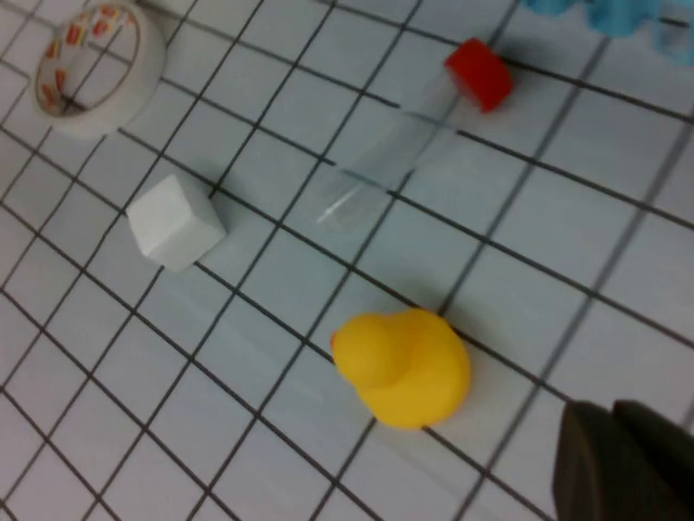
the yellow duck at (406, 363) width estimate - 2.0 inches
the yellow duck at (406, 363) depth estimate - 10.8 inches
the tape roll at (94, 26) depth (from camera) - 19.9 inches
